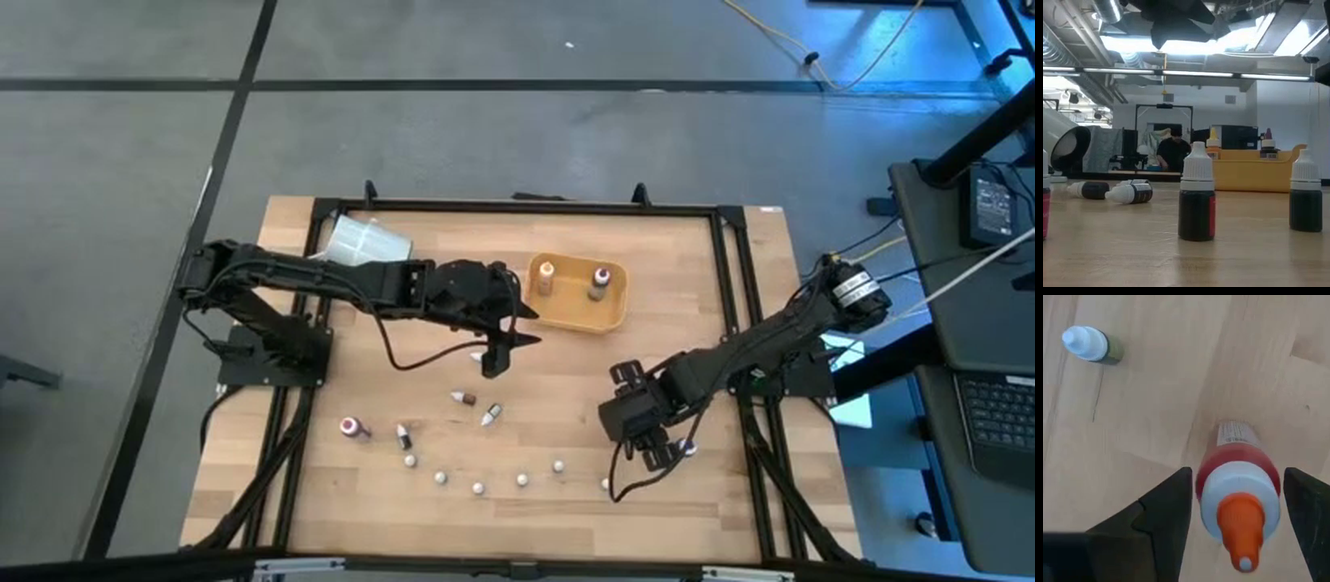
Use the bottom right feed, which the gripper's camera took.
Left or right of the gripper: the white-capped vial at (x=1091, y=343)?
Left

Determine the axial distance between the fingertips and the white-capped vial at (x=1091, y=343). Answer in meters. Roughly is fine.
Around 0.05 m

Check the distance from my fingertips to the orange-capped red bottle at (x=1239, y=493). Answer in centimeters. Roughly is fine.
Around 3 cm

